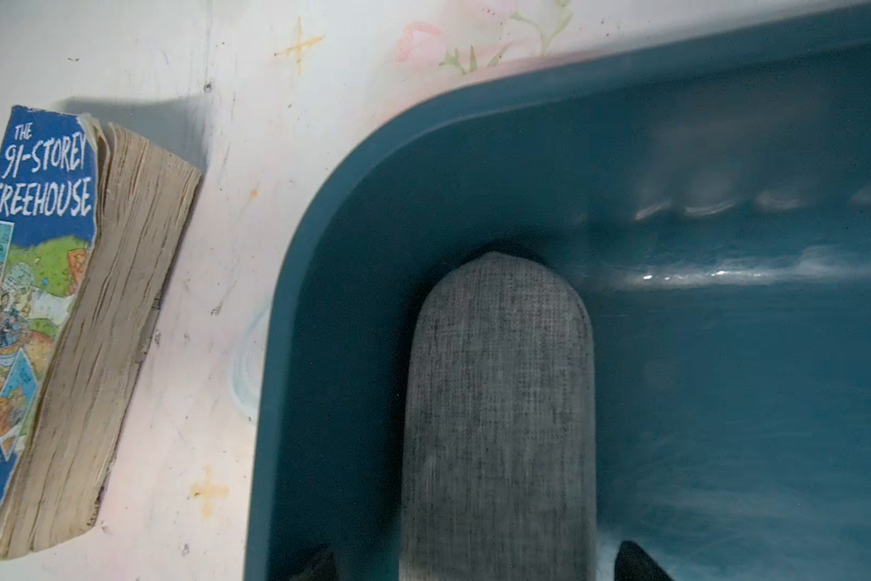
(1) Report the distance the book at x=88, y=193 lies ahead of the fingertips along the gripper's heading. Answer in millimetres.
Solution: Roughly 114 millimetres.
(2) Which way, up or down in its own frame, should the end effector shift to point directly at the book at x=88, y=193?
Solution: Move the gripper up.
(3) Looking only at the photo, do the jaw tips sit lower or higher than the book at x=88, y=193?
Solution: In the photo, the jaw tips appear lower than the book at x=88, y=193.
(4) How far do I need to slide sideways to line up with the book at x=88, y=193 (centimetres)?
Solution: 17.8 centimetres left, more or less.
